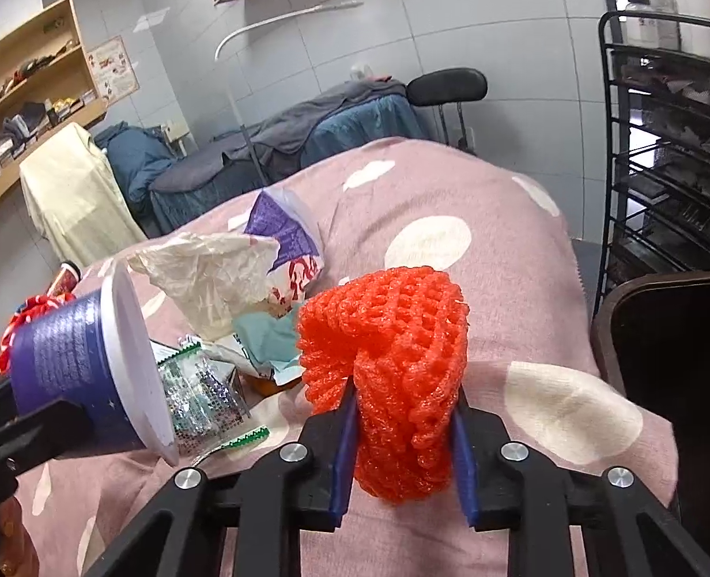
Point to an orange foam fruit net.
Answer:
(391, 352)

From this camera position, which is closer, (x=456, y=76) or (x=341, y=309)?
(x=341, y=309)

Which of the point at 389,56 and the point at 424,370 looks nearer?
the point at 424,370

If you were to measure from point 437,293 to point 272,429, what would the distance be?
0.475ft

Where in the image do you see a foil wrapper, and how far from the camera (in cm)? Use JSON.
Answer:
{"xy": [199, 393], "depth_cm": 20.2}

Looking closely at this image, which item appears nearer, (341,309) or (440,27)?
(341,309)

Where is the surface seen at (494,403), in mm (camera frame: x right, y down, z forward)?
(59, 49, 137)

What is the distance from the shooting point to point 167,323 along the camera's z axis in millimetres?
357

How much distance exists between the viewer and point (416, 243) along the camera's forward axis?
0.266 metres

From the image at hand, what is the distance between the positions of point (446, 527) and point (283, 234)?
0.828 feet

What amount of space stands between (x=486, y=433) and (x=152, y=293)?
51.2cm

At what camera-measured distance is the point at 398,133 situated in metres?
1.135

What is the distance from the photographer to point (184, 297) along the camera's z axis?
21.7 cm

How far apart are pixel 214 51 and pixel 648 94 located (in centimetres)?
240.0

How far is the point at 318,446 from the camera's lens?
0.082 metres

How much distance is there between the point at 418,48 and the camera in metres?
1.127

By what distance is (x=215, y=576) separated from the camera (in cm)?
5.3

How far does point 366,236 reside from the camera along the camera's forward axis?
11.97 inches

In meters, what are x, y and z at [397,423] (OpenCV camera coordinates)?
(0.011, 0.037, 0.092)
